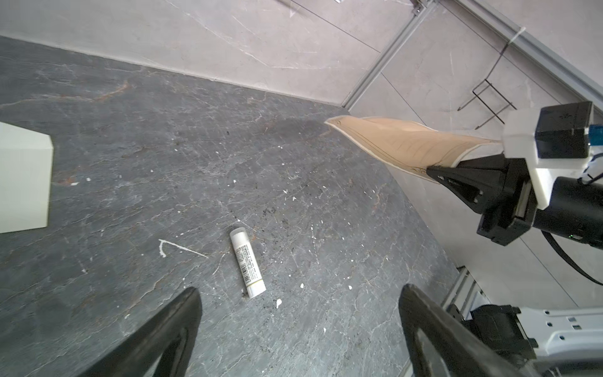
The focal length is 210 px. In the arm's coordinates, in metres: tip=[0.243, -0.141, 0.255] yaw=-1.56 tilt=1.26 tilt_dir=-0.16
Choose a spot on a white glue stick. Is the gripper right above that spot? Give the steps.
White glue stick: at (243, 252)
Spot straight below the gripper: (200, 356)
Offset right in the image ≈ 0.023 m
Offset up in the image ≈ 0.117 m
Image right, in the arm's axes = (cos(yaw), sin(yaw)) = (cos(-1.56), sin(-1.56)) = (0.011, -1.000)
Image up, in the arm's axes = (-sin(yaw), cos(yaw)) = (1.000, 0.011)
Move = offset right · image right + offset up · image up = 0.023 · (0.011, -1.000) + 0.117 · (1.000, 0.011) = (0.117, -0.022) m
Target = tip + move = (0.243, -0.141) + (0.117, -0.022) = (0.360, -0.163) m
Length of the move = √(0.117² + (-0.022)²) = 0.119 m
Lined up (within 0.02 m)? 0.119 ≥ 0.02, so no
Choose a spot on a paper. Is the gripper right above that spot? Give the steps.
Paper: at (411, 147)
Spot straight below the gripper: (200, 356)
Offset right in the image ≈ 0.185 m
Offset up in the image ≈ 0.211 m
Image right, in the arm's axes = (cos(yaw), sin(yaw)) = (cos(-1.56), sin(-1.56)) = (0.011, -1.000)
Image up, in the arm's axes = (-sin(yaw), cos(yaw)) = (1.000, 0.011)
Move = offset right · image right + offset up · image up = 0.185 · (0.011, -1.000) + 0.211 · (1.000, 0.011) = (0.213, -0.183) m
Target = tip + move = (0.243, -0.141) + (0.213, -0.183) = (0.456, -0.324) m
Length of the move = √(0.213² + (-0.183)²) = 0.281 m
Lined up (within 0.02 m)? 0.281 ≥ 0.02, so no
